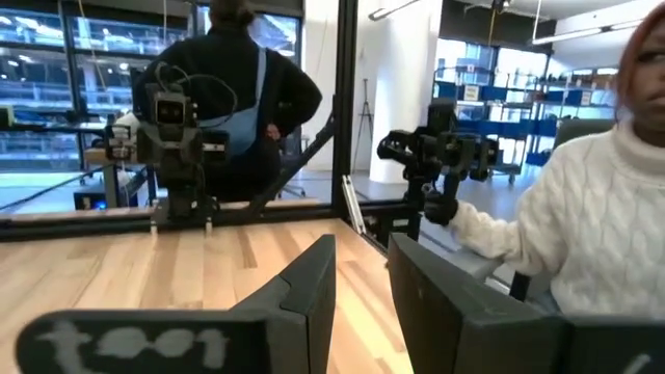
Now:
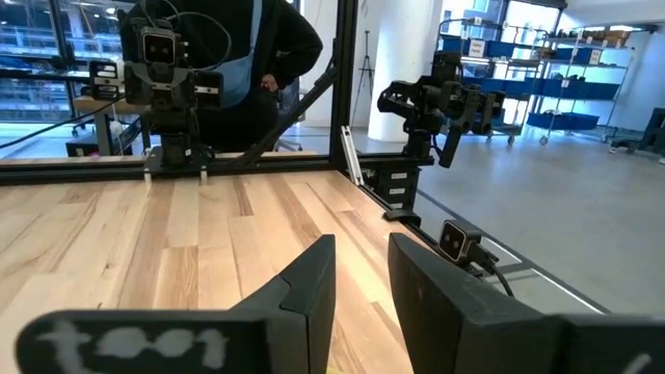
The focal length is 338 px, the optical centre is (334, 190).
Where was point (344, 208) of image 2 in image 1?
[347, 258]
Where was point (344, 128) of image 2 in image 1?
[345, 177]
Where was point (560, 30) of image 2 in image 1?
[550, 74]
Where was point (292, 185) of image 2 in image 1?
[295, 235]
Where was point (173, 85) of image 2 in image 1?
[182, 144]
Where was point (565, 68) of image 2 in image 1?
[558, 109]
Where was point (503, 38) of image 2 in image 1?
[496, 83]
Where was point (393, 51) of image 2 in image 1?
[391, 97]
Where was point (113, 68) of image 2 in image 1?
[127, 130]
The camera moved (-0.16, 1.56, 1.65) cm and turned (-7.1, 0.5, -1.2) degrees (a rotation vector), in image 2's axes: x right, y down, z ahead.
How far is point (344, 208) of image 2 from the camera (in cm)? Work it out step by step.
Same point in image 1: (347, 258)
Lens distortion: small
Without the rotation = (347, 258) rotated by (7.1, -0.5, 1.2) degrees = (343, 215)
Disparity in y = 215 - 208 = 7 px, too small to triangulate
Estimated depth: about 61.5 cm
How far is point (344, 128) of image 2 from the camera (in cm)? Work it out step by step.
Same point in image 1: (345, 177)
Lens distortion: small
Without the rotation = (345, 177) rotated by (7.1, -0.5, 1.2) degrees = (343, 135)
Disparity in y = 135 - 128 = 7 px, too small to triangulate
Estimated depth: about 79.4 cm
